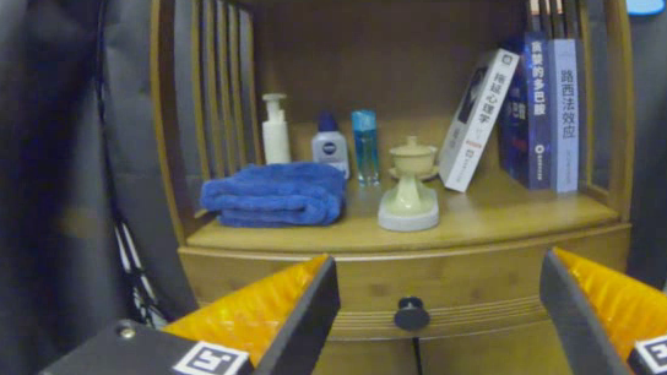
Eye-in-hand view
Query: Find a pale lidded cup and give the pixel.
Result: 410,185
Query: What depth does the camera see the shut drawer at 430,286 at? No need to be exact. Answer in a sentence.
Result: The shut drawer at 430,286 is at a depth of 44 cm.
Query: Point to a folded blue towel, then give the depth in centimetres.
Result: 274,194, 50 cm
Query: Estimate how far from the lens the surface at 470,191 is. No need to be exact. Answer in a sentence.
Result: The range from the camera to the surface at 470,191 is 59 cm.
